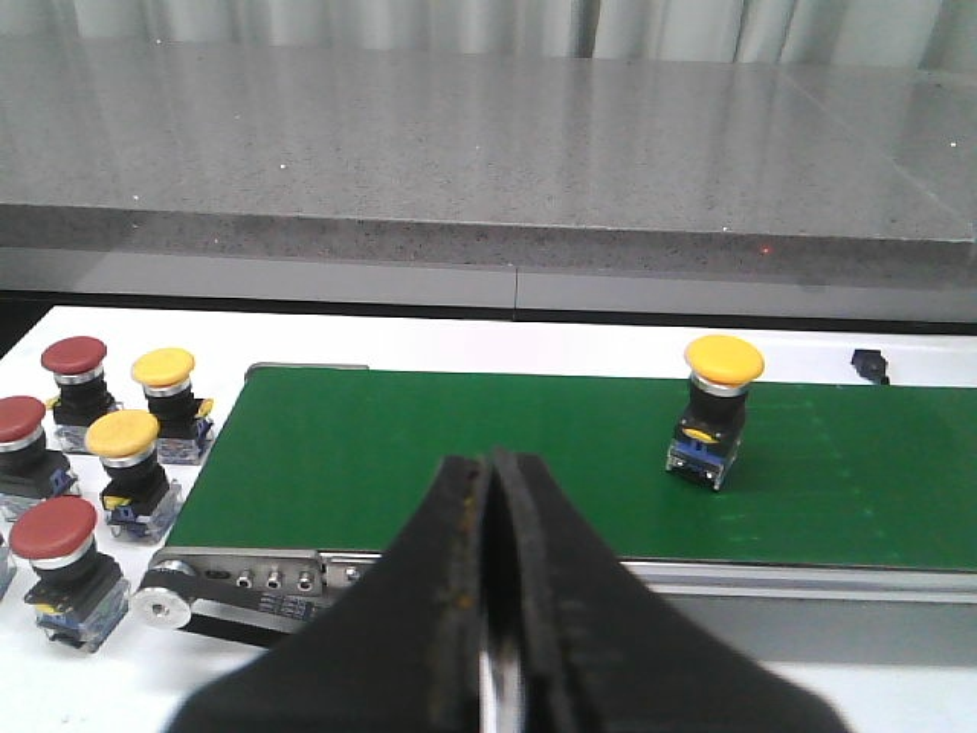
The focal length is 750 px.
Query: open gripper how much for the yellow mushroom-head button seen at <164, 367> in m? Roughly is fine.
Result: 0.04
